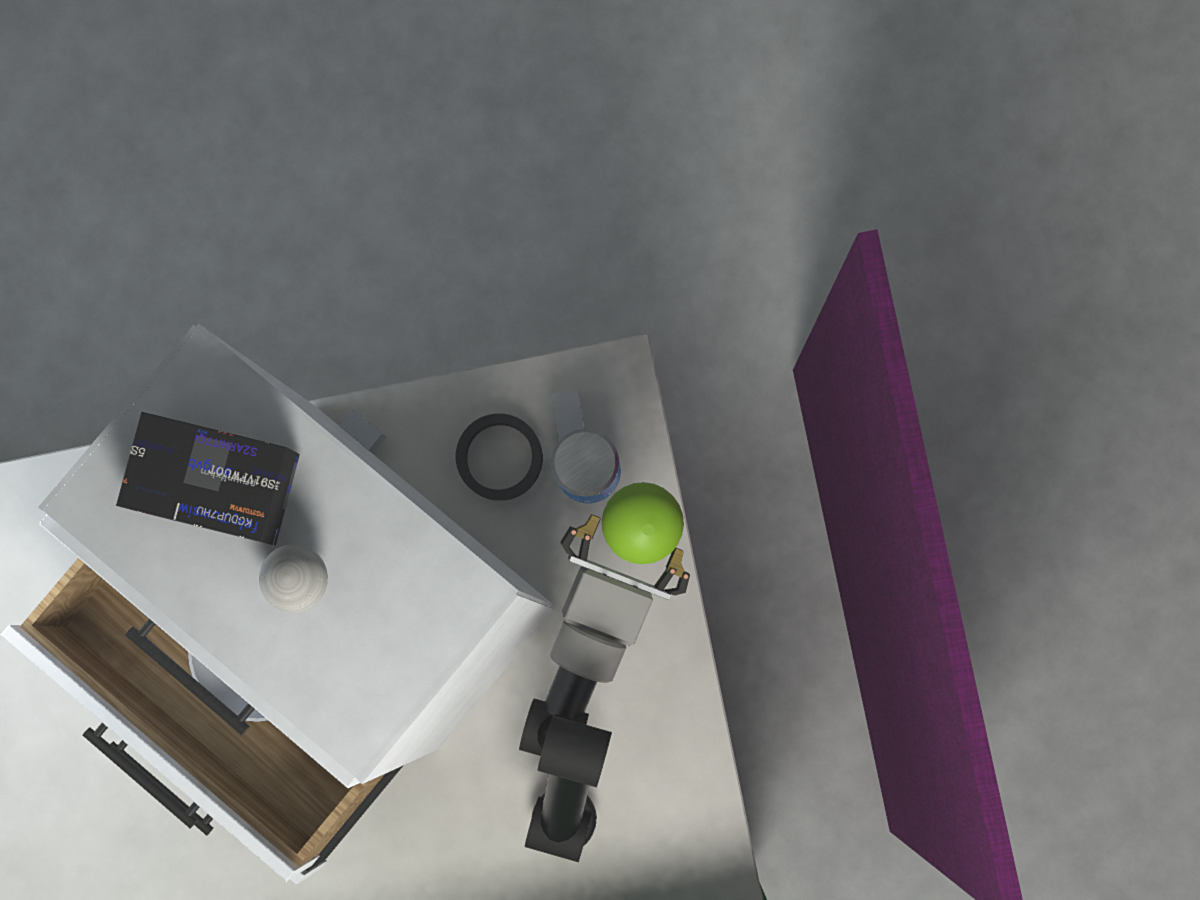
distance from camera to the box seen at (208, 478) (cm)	158
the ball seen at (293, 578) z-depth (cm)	157
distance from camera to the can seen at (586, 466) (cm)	208
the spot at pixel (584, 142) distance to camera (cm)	291
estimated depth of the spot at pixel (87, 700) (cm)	177
